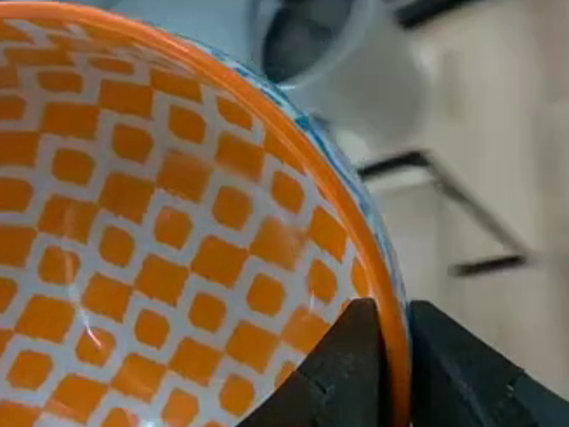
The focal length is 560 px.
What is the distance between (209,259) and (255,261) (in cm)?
1.3

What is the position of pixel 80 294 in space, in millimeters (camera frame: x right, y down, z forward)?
(-53, 21, 153)

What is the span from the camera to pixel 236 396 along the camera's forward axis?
0.140 meters

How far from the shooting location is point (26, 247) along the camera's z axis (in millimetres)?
150

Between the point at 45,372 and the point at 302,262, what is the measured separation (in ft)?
0.244

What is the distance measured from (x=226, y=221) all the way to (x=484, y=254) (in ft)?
1.158

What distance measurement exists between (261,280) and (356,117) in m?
0.392

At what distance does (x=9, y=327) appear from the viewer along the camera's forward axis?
149 mm

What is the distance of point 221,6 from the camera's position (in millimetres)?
2669

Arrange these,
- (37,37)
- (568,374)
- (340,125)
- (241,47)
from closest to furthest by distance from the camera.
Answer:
(37,37)
(568,374)
(340,125)
(241,47)

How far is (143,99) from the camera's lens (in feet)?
0.416

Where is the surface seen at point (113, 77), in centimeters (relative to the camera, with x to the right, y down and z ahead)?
(-3.6, -2.9, 12.3)

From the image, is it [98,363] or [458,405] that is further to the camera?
[98,363]

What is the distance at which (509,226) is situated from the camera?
436 mm

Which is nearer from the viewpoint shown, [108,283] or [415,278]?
[108,283]

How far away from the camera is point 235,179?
13.2 centimetres

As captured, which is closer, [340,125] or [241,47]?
[340,125]

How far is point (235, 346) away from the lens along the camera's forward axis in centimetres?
14.1

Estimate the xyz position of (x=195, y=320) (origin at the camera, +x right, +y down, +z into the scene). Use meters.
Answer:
(-0.022, 0.027, 0.146)

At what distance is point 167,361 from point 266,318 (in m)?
0.031

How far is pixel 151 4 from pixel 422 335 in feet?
11.049

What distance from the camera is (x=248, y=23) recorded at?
245.2 cm

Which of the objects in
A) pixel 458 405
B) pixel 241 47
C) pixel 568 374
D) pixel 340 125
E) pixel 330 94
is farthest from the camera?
pixel 241 47
